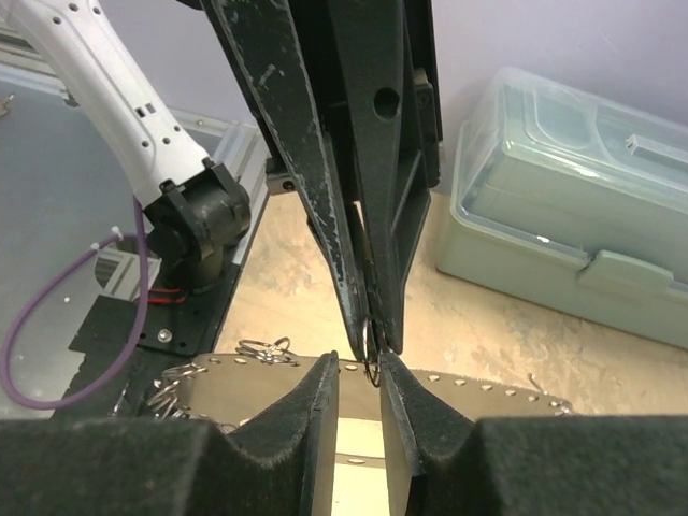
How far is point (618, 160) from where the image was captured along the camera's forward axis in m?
0.485

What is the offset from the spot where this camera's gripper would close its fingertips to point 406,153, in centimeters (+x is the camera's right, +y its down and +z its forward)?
(2.0, -6.9, 3.3)

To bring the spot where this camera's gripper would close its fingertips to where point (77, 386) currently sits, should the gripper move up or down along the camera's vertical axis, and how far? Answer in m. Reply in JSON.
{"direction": "down", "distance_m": 0.090}

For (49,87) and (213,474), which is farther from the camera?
(49,87)

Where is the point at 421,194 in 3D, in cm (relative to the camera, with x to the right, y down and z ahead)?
(3.3, -2.7, 19.8)

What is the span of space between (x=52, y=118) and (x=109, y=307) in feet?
1.100

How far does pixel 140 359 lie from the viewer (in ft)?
1.526

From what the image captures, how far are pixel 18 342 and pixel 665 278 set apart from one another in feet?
2.212

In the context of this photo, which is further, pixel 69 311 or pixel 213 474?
pixel 69 311

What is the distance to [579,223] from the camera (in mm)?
506

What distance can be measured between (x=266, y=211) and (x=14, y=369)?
32.6 cm

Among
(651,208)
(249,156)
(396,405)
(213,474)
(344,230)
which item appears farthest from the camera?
(249,156)

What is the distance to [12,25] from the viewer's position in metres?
0.385

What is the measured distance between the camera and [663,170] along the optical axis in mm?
492

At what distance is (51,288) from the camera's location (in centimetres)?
49.3

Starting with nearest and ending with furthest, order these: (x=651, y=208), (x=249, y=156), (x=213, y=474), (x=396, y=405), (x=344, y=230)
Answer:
(x=213, y=474) < (x=396, y=405) < (x=344, y=230) < (x=651, y=208) < (x=249, y=156)

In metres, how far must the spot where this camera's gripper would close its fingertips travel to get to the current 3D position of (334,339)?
0.386

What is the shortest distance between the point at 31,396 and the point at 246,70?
0.418 m

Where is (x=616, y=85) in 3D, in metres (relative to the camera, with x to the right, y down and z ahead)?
(0.361, -0.229, 0.600)

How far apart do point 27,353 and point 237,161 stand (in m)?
0.355

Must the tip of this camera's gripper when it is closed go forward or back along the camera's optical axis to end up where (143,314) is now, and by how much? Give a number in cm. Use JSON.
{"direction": "forward", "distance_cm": 27.1}

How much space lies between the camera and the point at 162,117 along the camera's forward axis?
1.379ft

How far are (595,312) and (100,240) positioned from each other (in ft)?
2.011

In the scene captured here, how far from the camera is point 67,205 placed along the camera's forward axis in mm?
568

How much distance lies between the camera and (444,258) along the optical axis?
23.49 inches

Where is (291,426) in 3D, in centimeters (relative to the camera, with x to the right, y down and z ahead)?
(-0.9, 2.9, 8.1)

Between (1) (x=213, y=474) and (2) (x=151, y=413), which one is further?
(2) (x=151, y=413)
